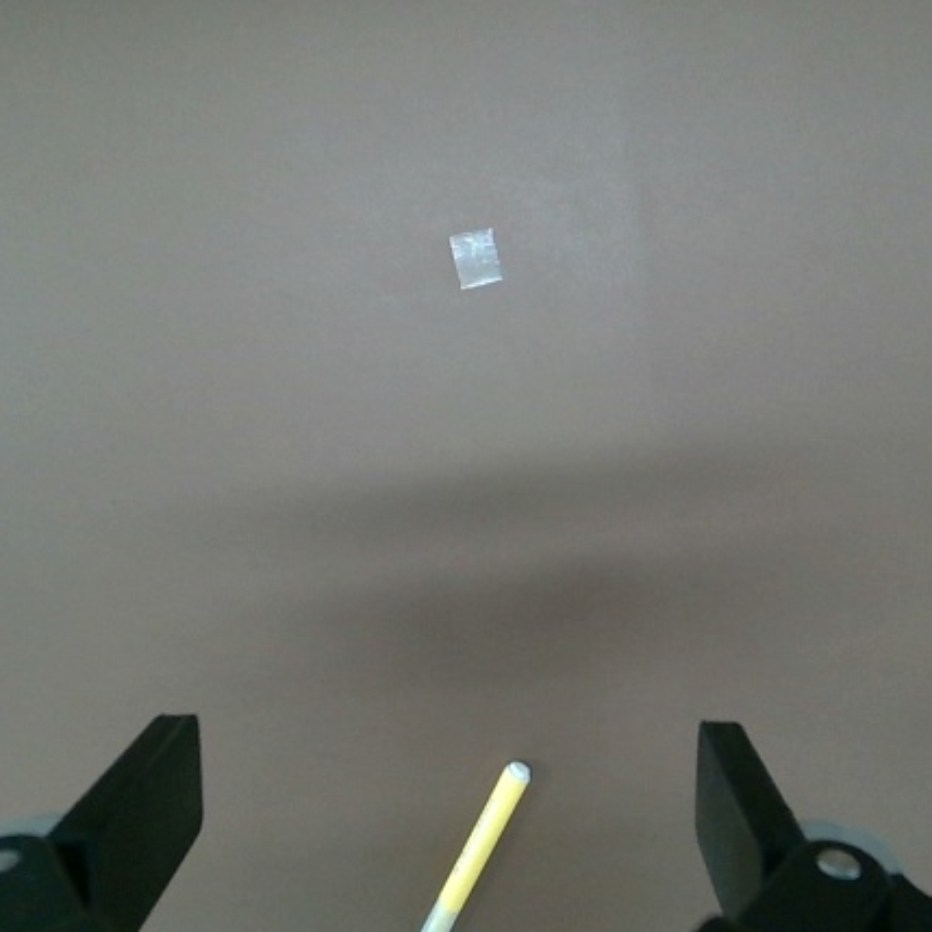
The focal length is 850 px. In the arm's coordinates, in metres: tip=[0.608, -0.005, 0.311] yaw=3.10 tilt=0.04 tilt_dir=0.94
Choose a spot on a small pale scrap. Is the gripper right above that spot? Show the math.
Small pale scrap: pixel (476, 248)
Going straight down, the gripper lands at: (500, 459)
Gap right in the image ~ -0.011 m
Gap up in the image ~ 0.119 m
Image right, in the arm's axes = (cos(yaw), sin(yaw)) = (cos(3.10), sin(3.10)) = (-0.999, 0.042)
Image up, in the arm's axes = (-sin(yaw), cos(yaw)) = (-0.042, -0.999)
Move = gap right * image right + gap up * image up = -0.011 * (-0.999, 0.042) + 0.119 * (-0.042, -0.999) = (0.006, -0.119) m
New position = tip + move = (0.608, -0.005) + (0.006, -0.119) = (0.614, -0.124) m
Distance to move = sqrt(0.006**2 + (-0.119)**2) = 0.119 m
Lined up (within 0.02 m)? 0.119 >= 0.02, so no
